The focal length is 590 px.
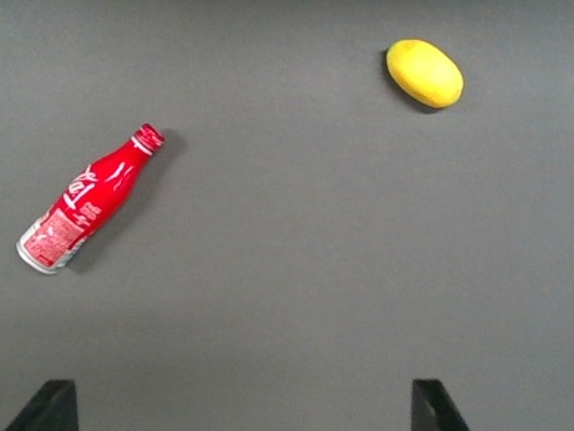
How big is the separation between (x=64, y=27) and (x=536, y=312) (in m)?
0.557

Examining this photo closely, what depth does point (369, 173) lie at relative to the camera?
0.590 metres

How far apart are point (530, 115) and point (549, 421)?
12.91 inches

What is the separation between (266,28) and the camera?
567 mm

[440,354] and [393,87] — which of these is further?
[440,354]

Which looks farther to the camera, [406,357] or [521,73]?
[406,357]

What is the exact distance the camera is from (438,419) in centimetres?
12.3

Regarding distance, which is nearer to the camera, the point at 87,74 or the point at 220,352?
the point at 87,74

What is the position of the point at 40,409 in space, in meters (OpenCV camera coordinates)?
(-0.052, 0.041, 0.126)

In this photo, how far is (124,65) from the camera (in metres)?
0.567

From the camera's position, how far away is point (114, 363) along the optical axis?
617 millimetres

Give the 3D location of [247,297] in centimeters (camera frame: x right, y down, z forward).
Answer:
(-4.1, 8.4, 60.9)

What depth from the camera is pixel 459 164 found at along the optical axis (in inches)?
23.28

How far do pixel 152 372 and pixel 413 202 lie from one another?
324 millimetres

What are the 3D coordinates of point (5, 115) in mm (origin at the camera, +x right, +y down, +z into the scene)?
(-278, -99, 572)

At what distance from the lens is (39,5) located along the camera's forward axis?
55.6 cm

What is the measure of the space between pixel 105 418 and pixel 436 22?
20.86 inches

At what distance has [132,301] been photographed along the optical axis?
0.606 m

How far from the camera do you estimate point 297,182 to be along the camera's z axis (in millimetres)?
590

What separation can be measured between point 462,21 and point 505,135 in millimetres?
120

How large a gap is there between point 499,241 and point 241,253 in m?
0.265
